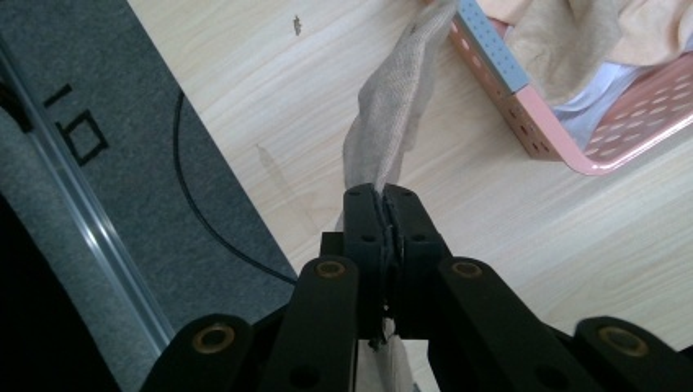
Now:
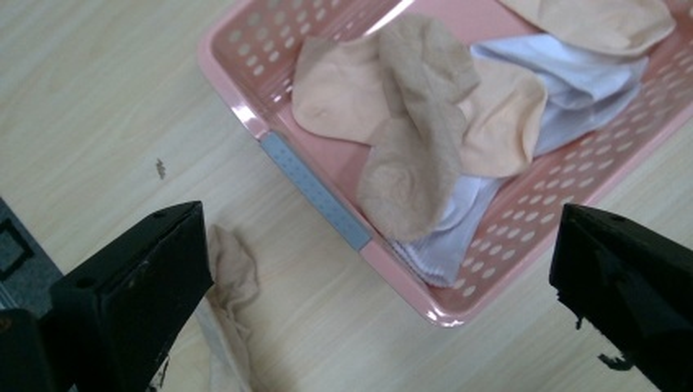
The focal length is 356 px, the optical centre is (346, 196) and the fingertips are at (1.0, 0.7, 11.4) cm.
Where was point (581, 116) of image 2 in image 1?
out of view
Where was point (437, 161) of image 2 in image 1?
[596, 28]
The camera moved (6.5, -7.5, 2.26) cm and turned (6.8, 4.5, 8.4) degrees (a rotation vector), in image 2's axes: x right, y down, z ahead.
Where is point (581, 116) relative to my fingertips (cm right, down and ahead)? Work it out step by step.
Match in image 1: out of view, so can't triangulate
Depth by eye ≈ 24.8 cm
Right of the camera = (x - centre x) · depth / focal length = (581 - 346) · 24.8 / 356 = 16.4 cm
Down from the camera = (y - centre y) · depth / focal length = (116 - 196) · 24.8 / 356 = -5.6 cm
Offset = (right, down, depth) - fingertips = (16.4, -5.6, 24.8) - (1.0, 0.7, 11.4) = (15.4, -6.3, 13.4) cm
Between the fingers? no
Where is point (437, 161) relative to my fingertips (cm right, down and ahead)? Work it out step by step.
Match in image 1: (596, 28)
Lens distortion: small
Without the rotation = (596, 28) rotated by (-6.8, -4.5, -8.4) degrees = (524, 54)
Disparity in y = 54 - 161 = -107 px
Pixels from centre = 54 - 196 = -142 px
Depth = (focal length · move down - pixels from centre · move ahead) / disparity = (356 · (-7.5) - (-142) · 2.26) / (-107) = (-2670 - (-320.92)) / (-107) = -2349.08 / (-107) = 22.0 cm
Right of the camera = (x - centre x) · depth / focal length = (437 - 346) · 22.0 / 356 = 5.6 cm
Down from the camera = (y - centre y) · depth / focal length = (161 - 196) · 22.0 / 356 = -2.2 cm
Offset = (right, down, depth) - fingertips = (5.6, -2.2, 22.0) - (1.0, 0.7, 11.4) = (4.6, -2.9, 10.6) cm
Between the fingers? no
